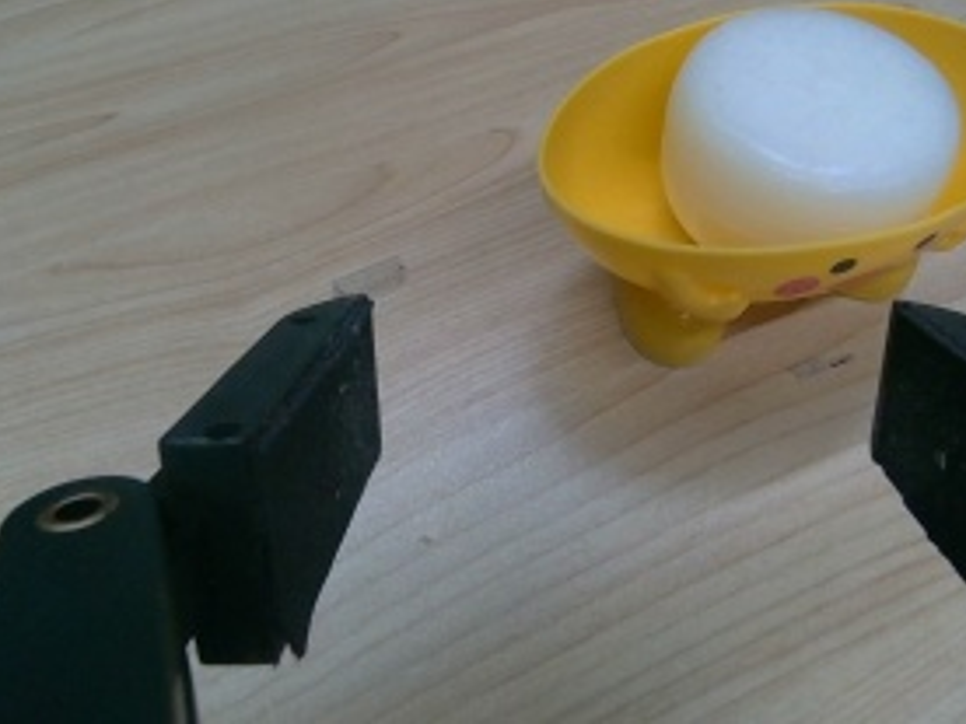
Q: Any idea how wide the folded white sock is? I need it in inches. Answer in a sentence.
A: I'd need a view that shows the folded white sock, and this one doesn't.
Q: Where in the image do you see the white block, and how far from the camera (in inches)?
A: (x=810, y=120), 6.3 inches
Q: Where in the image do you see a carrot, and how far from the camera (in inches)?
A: There isn't a carrot in this view.
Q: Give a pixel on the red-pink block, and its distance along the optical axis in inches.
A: This photo doesn't show any red-pink block.
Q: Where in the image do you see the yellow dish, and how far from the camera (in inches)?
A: (x=600, y=183), 7.3 inches
